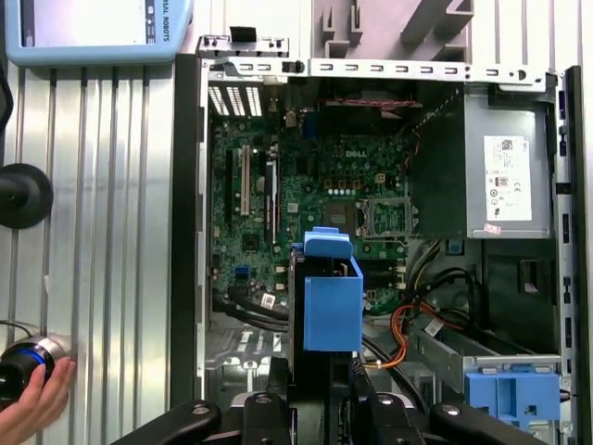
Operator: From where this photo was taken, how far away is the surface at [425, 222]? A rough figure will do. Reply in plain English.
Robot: Close to 42 cm.
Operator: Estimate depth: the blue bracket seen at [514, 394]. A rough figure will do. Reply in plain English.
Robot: I'd estimate 31 cm.
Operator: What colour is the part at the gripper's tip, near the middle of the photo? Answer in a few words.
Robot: Blue
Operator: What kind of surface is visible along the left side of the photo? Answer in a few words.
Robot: A grooved, silver metal surface
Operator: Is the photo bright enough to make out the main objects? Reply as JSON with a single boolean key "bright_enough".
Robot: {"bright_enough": true}
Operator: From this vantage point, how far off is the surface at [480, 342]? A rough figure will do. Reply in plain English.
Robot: Roughly 41 cm from the viewpoint.
